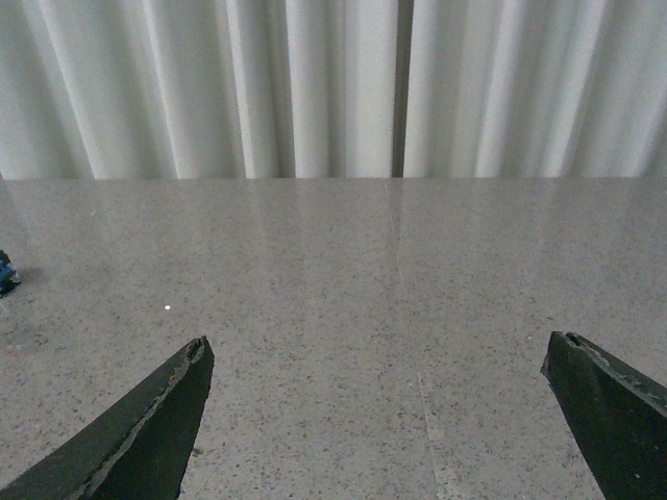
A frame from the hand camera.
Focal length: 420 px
Query: I need the depth offset of the spot at (78,175) relative to the spot at (21,420), please.
Result: 441 millimetres
Query: how far between the spot at (78,175) and the spot at (2,113)
Result: 133 millimetres
Query: Does the camera see the spot at (29,428) from a shorter distance than the spot at (317,34)? Write 1 for yes and 0 for no.
Result: 1
Query: Depth estimate for the spot at (156,473), please.
Result: 75 millimetres
Query: I want to know how far the spot at (497,402) is from the camera.
Result: 283 millimetres
Query: Work out how far the spot at (29,428) is from the spot at (21,420).
Result: 11 millimetres
Query: At what distance from the camera does the spot at (2,113) appear?
Result: 625 millimetres
